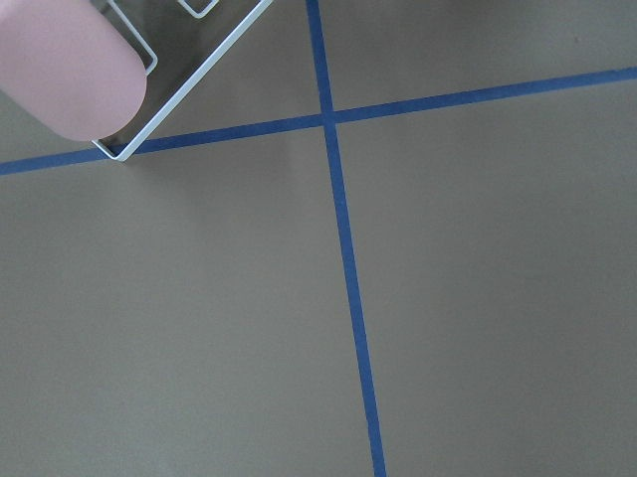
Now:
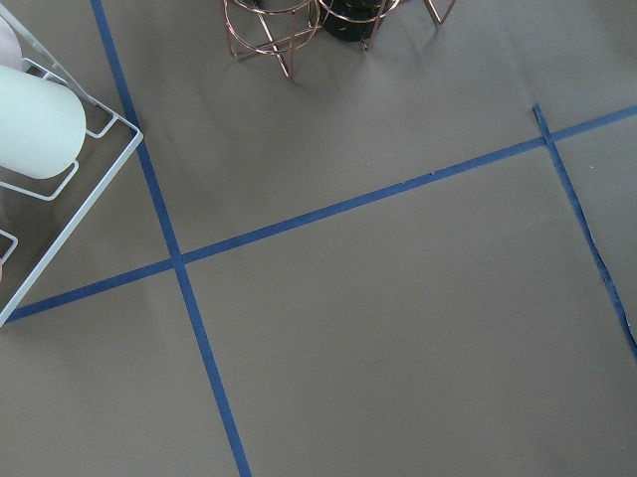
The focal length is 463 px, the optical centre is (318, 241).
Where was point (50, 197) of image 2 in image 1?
[199, 14]
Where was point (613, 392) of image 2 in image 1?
out of view
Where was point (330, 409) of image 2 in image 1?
[469, 318]
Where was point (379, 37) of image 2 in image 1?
out of view
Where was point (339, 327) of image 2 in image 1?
[500, 230]
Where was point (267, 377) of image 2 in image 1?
[406, 268]
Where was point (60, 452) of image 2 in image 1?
[176, 301]
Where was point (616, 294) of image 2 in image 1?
out of view
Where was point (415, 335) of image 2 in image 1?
[586, 257]
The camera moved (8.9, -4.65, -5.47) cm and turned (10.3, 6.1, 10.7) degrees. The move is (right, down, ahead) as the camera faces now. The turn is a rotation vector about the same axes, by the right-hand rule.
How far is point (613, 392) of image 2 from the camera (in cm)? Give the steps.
Match in image 1: out of view, so can't triangulate
Depth by eye: about 46.1 cm
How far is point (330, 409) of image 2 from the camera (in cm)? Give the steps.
Match in image 1: (469, 318)
Lens distortion: small
Corrected for the turn = (469, 318) rotated by (-10.3, -6.1, -10.7) degrees = (441, 377)
Parallax in x = 441 - 330 = 111 px
Pixels from centre = 441 - 318 = 123 px
Depth = (focal length * move right - pixels from centre * move ahead) / parallax = (463 * 8.9 - 123 * (-5.47)) / 111 = (4120.7 - (-672.81)) / 111 = 4793.51 / 111 = 43.2 cm
